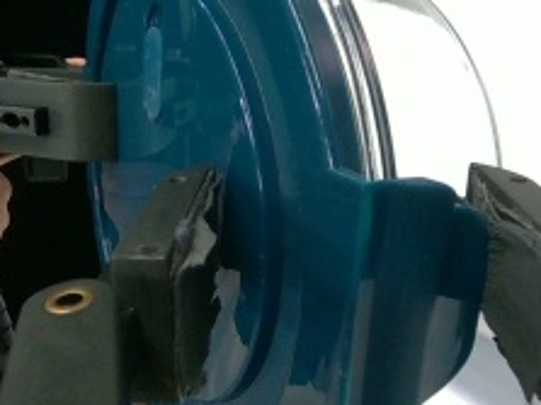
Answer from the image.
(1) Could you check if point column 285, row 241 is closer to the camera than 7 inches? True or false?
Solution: true
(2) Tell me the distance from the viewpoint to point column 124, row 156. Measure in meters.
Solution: 0.180 meters, roughly.
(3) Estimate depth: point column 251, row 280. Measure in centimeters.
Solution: 9.4 centimeters, roughly.
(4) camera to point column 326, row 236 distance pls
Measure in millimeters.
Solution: It's about 75 millimeters away.
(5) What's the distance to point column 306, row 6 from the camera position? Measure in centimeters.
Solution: Close to 7.8 centimeters.
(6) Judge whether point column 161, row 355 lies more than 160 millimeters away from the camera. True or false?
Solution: false
